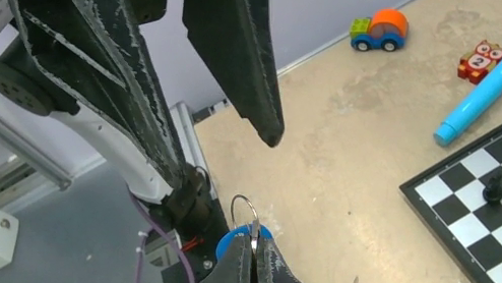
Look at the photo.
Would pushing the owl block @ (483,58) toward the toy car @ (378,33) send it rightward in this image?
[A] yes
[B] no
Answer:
B
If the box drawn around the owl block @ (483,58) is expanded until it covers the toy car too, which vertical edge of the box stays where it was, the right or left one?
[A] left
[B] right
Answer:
B
